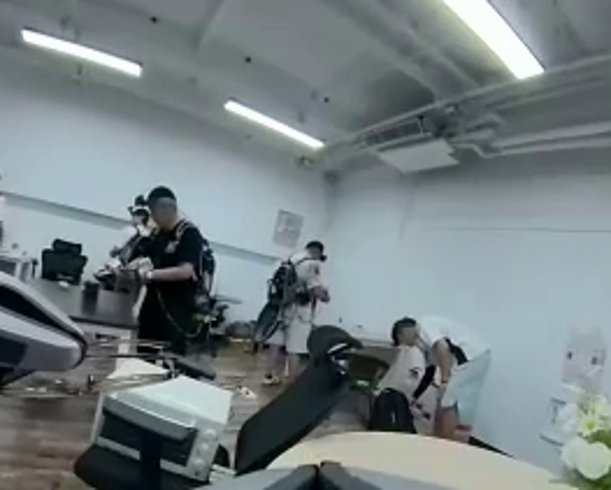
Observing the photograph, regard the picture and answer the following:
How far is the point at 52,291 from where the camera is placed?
72.01 inches

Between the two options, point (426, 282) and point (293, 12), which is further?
point (426, 282)

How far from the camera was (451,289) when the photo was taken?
334.4 cm

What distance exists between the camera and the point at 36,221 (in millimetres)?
3510

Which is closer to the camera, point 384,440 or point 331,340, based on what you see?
point 384,440

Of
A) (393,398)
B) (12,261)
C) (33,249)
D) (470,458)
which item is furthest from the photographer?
(33,249)

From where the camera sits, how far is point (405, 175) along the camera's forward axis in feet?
14.33

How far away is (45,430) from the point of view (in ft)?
4.99

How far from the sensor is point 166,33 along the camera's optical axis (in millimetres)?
3169

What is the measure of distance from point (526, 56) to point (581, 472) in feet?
7.39

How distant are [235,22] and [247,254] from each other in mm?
2809

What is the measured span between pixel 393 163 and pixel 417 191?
531 mm

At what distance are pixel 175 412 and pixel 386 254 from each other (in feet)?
11.80

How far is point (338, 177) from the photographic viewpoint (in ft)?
18.22

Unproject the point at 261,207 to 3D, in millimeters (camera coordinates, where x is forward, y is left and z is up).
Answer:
(4833, 608, 516)

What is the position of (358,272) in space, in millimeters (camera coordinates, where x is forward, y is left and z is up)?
(4580, -706, -365)

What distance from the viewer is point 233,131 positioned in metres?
4.59

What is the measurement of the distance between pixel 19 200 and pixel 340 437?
4308 millimetres

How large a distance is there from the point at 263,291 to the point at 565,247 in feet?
12.14

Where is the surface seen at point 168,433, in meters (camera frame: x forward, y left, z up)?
(0.772, 0.350, -0.462)

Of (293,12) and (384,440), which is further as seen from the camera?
(293,12)

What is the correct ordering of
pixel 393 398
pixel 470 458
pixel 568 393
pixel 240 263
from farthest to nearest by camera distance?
pixel 240 263
pixel 393 398
pixel 568 393
pixel 470 458

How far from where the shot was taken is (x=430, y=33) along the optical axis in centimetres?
264.3
